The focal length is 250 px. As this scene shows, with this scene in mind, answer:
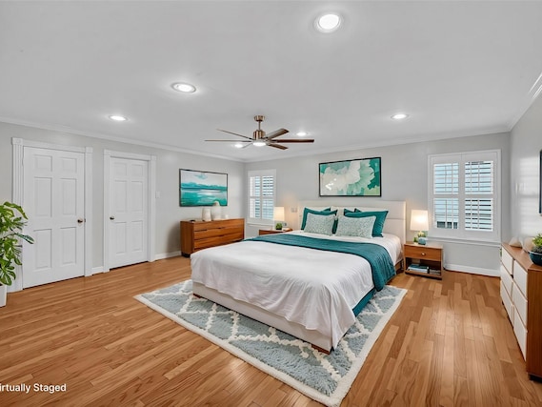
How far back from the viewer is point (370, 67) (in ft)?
6.72

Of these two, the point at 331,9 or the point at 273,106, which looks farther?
the point at 273,106

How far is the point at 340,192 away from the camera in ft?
17.3

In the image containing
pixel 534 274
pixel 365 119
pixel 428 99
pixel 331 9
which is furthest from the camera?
pixel 365 119

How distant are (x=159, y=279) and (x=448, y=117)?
4836 millimetres

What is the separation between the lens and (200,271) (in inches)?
125

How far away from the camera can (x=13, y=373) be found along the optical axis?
79.2 inches

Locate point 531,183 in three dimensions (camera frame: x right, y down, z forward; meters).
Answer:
(2.92, -0.22, 2.68)

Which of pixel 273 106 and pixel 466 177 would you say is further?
pixel 466 177

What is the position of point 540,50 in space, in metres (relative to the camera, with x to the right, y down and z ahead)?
(2.01, -1.13, 1.77)

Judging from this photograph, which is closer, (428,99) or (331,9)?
(331,9)

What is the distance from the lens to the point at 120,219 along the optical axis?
190 inches

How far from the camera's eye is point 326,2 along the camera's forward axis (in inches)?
54.6

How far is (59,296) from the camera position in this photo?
3.48m

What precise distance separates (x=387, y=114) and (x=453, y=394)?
2929 millimetres

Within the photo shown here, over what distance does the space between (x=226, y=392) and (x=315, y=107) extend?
2.87m

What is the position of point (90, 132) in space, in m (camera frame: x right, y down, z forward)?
(-2.95, -1.16, 4.34)

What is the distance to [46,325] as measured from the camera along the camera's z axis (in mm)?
2722

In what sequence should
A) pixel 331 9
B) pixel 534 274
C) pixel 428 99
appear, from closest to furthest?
pixel 331 9, pixel 534 274, pixel 428 99

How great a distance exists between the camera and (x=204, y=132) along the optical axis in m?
4.19

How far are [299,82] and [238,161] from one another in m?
4.76

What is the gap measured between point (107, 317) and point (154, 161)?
10.4 ft

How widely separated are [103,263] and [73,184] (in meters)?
1.42
